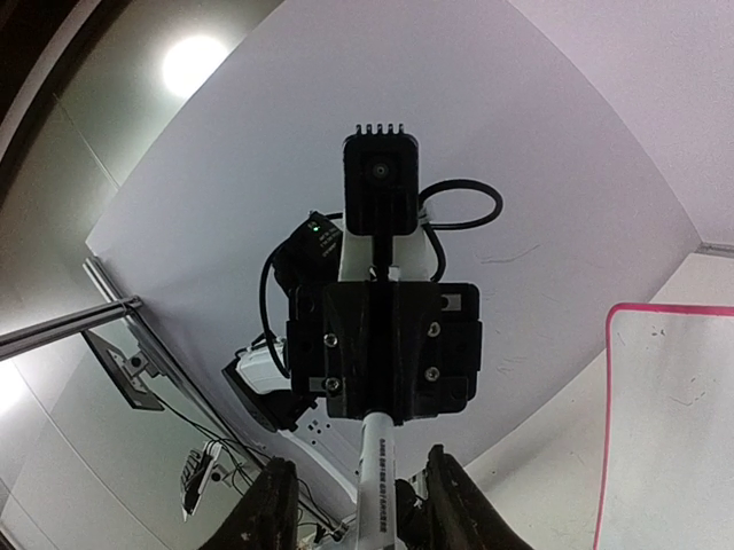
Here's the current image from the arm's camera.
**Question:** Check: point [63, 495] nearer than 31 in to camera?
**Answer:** no

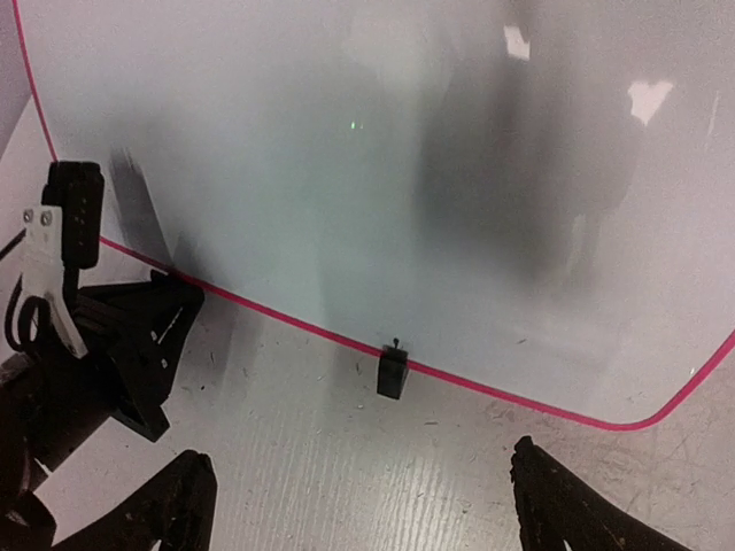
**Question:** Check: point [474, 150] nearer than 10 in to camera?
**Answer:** yes

